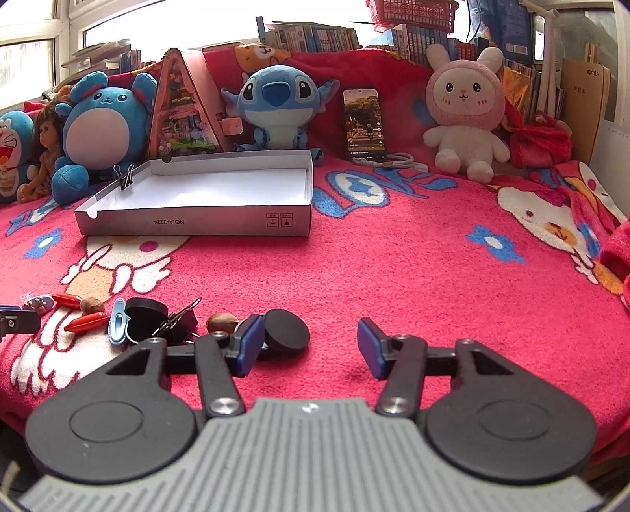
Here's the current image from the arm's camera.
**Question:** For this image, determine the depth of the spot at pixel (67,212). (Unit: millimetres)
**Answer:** approximately 361 millimetres

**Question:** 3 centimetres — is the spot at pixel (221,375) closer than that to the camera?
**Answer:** no

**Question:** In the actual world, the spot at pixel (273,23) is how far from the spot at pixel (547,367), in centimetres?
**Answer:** approximately 75.8 centimetres

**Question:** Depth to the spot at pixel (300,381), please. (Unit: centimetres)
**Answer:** approximately 16.1 centimetres

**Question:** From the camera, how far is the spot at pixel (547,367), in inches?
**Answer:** approximately 5.8 inches

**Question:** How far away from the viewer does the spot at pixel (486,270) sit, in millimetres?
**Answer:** approximately 247 millimetres

